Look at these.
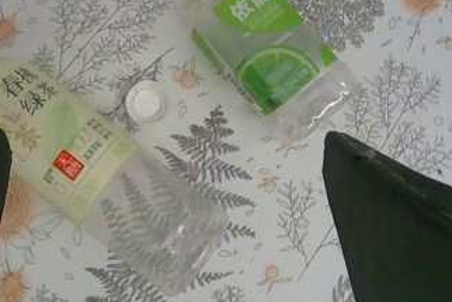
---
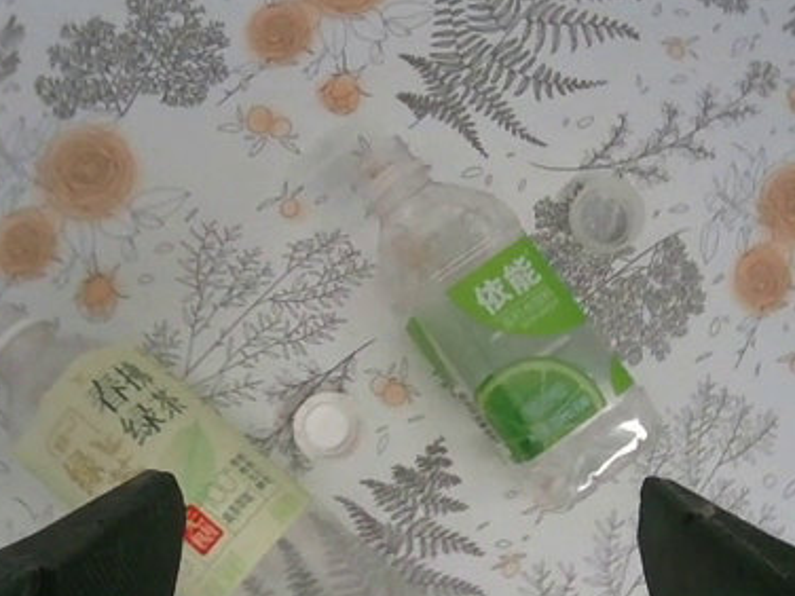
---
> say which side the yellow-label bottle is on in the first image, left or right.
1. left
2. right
1
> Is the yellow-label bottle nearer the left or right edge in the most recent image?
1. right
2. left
2
